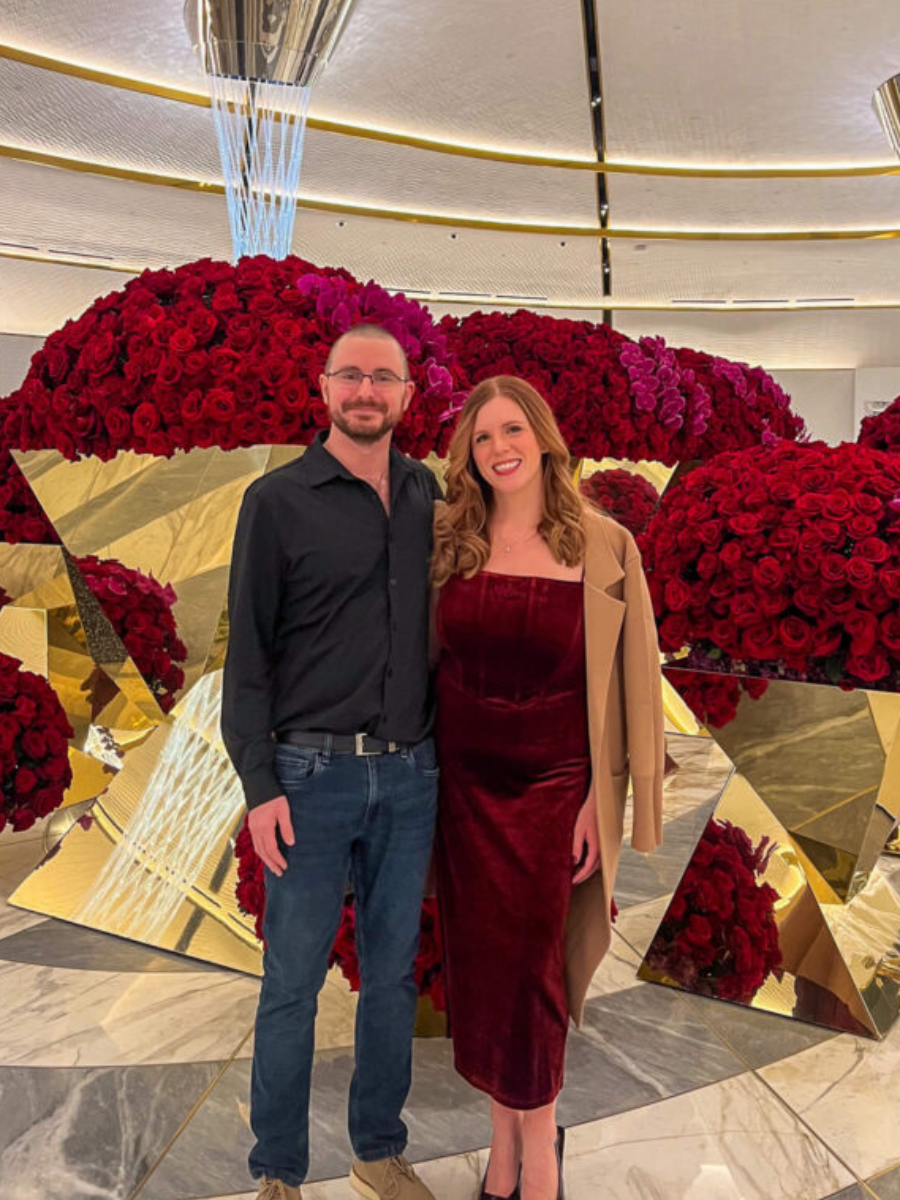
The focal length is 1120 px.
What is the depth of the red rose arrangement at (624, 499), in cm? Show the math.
Opposite edges: (581, 479), (647, 528)
Real size ≈ 27.7 cm
Size in the image = √((647 - 581)² + (528 - 479)²) = 82 px
Distance from the camera = focal length · real size / size in the image = 1120 · 27.7 / 82 = 378.3 cm
